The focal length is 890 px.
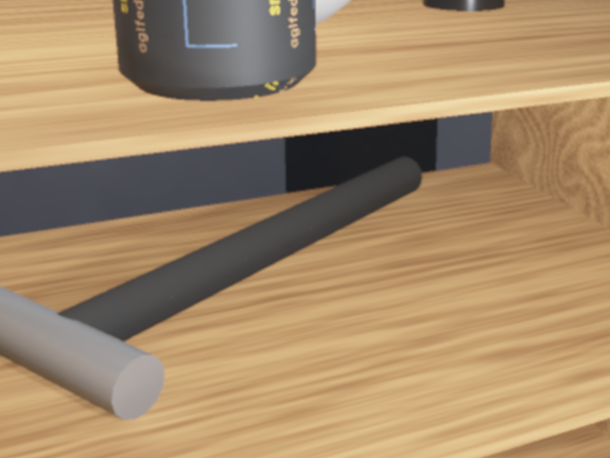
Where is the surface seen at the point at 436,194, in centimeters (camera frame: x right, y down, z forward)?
(8.9, -2.3, 59.8)

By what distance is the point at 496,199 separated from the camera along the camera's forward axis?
588 mm

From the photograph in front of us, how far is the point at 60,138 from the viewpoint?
25.5 centimetres

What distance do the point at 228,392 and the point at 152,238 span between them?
0.576ft

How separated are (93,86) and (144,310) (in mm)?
141

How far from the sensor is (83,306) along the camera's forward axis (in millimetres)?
410

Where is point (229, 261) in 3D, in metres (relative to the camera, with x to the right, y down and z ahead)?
(-0.038, 0.016, 0.463)

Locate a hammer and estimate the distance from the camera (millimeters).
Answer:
(160,297), 430 millimeters

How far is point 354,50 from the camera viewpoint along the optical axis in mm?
365

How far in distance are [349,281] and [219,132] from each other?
0.23 metres

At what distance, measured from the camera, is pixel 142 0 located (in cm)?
27.8

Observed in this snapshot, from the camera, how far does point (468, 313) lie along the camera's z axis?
0.45 metres

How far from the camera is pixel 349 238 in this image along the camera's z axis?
1.755 ft

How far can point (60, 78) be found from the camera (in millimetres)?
322
